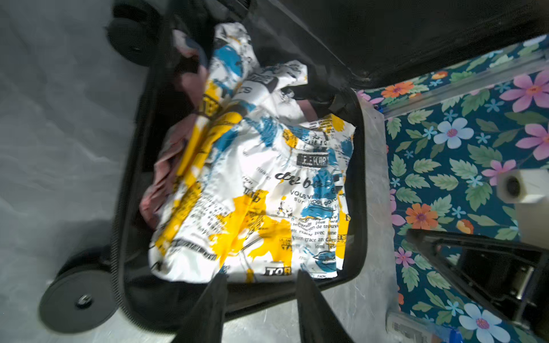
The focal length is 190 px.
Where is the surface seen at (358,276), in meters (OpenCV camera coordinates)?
(0.253, 0.256, 0.506)

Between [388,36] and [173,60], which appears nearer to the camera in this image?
[173,60]

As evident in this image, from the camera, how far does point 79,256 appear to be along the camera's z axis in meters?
0.204

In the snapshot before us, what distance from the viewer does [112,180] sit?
0.750ft

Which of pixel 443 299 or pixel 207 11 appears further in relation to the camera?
pixel 443 299

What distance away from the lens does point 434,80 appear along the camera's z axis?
0.589m

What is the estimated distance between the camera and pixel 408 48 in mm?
301

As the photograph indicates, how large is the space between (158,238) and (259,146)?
0.136 m

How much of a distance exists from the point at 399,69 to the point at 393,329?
2.073 ft

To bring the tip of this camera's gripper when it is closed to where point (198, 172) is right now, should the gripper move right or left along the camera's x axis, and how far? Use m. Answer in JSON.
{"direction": "left", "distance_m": 0.059}

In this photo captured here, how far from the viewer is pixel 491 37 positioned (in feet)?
0.846

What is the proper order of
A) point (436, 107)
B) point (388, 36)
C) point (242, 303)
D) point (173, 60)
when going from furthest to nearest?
1. point (436, 107)
2. point (388, 36)
3. point (242, 303)
4. point (173, 60)

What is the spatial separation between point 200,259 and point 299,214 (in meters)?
0.150

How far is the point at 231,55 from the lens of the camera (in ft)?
0.690

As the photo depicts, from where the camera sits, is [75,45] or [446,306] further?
[446,306]

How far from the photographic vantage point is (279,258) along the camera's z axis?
10.37 inches

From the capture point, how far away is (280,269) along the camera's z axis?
0.262m

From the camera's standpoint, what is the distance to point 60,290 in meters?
0.163

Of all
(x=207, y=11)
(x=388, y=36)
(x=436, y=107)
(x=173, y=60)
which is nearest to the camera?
(x=173, y=60)

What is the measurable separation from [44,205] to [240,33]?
0.274m

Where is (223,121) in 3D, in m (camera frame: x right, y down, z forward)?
(-0.040, -0.048, 0.187)

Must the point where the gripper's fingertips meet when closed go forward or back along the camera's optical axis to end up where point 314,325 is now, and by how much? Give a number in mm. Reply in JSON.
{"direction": "back", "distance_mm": 29}

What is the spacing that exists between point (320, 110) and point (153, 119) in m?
0.327

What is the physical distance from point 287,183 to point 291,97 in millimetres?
146

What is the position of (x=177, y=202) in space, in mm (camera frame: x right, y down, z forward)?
(-76, 24, 168)

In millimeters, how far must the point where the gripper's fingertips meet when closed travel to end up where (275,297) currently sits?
156

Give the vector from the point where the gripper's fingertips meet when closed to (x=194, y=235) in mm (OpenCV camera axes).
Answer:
(-63, 2, 83)
